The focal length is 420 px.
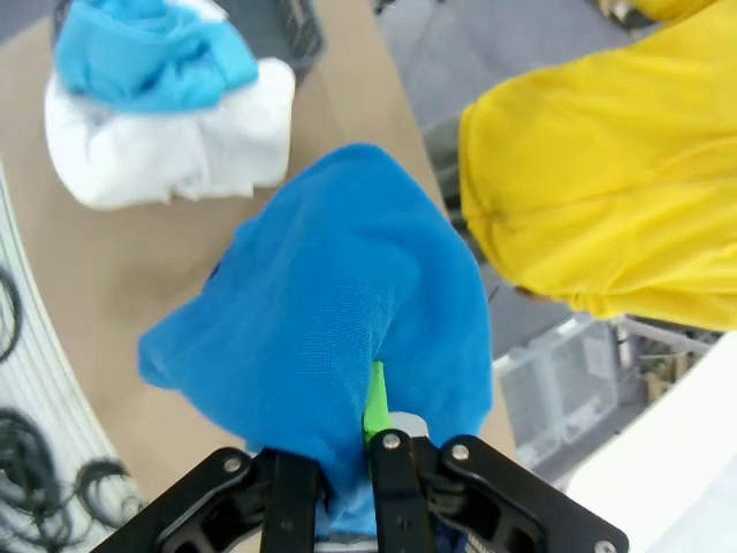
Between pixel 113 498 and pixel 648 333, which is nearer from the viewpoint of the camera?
pixel 113 498

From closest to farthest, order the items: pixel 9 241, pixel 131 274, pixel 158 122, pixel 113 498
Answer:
pixel 158 122, pixel 131 274, pixel 9 241, pixel 113 498

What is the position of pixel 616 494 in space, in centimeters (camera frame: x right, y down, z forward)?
(61.9, 51.4, 82.8)

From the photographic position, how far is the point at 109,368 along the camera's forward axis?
1.644 ft

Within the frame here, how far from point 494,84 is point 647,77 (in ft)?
4.501

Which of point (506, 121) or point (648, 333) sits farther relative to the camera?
point (648, 333)

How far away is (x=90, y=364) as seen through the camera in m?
0.493

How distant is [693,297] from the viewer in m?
0.448

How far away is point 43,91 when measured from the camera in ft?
1.387

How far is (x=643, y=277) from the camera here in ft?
1.560

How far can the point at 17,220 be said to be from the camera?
1.436ft

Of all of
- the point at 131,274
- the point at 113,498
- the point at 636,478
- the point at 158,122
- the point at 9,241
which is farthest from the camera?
the point at 636,478

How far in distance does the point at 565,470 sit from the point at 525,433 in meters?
0.467

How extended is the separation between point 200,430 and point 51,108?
46.1cm

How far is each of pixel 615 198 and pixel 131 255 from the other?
63.1 cm

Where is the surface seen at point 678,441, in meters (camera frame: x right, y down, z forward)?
(0.871, 0.430, 0.890)

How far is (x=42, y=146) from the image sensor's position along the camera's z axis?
43.7cm

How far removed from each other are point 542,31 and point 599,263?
1.677 meters

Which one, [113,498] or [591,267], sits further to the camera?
[113,498]

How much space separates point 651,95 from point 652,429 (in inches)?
32.96

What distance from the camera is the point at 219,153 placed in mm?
432

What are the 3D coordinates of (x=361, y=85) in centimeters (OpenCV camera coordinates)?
(-1.0, -28.8, 55.2)

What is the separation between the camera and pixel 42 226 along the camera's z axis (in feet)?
1.484
